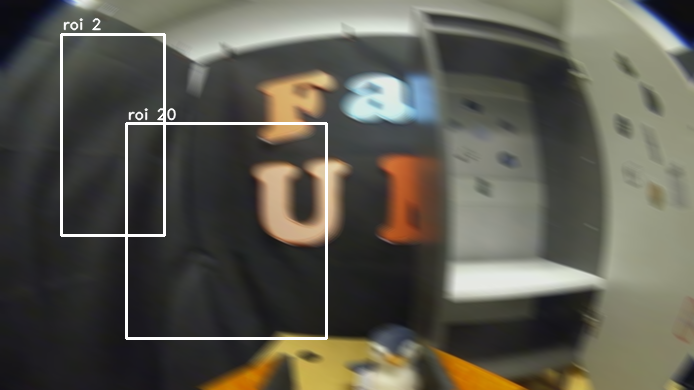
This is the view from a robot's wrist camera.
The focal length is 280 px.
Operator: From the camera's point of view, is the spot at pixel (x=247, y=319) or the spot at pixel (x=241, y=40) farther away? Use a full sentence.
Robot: Measured from the camera, the farther of the spot at pixel (x=241, y=40) and the spot at pixel (x=247, y=319) is the spot at pixel (x=241, y=40).
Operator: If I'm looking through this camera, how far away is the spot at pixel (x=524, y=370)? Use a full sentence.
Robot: The spot at pixel (x=524, y=370) is at a depth of 28.9 cm.
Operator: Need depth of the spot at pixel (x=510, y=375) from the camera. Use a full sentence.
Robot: The spot at pixel (x=510, y=375) appears at a camera distance of 28.8 cm.
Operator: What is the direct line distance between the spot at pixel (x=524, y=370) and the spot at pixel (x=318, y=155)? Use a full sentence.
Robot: As the crow flies, the spot at pixel (x=524, y=370) to the spot at pixel (x=318, y=155) is 86.6 cm.
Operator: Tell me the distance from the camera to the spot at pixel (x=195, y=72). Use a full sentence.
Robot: Relative to the camera, the spot at pixel (x=195, y=72) sits at a depth of 102.9 cm.
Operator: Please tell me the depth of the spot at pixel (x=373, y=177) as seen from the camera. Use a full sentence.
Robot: In this image, the depth of the spot at pixel (x=373, y=177) is roughly 87.3 cm.
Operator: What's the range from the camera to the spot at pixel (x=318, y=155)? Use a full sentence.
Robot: The spot at pixel (x=318, y=155) lies at roughly 90.8 cm from the camera.
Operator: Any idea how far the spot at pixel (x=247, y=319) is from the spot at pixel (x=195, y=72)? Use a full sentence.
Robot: The vector from the spot at pixel (x=247, y=319) to the spot at pixel (x=195, y=72) has a length of 124.3 cm.
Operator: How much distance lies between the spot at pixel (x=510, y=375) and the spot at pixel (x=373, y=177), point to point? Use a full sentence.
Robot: The actual distance between the spot at pixel (x=510, y=375) and the spot at pixel (x=373, y=177) is close to 72.1 cm.
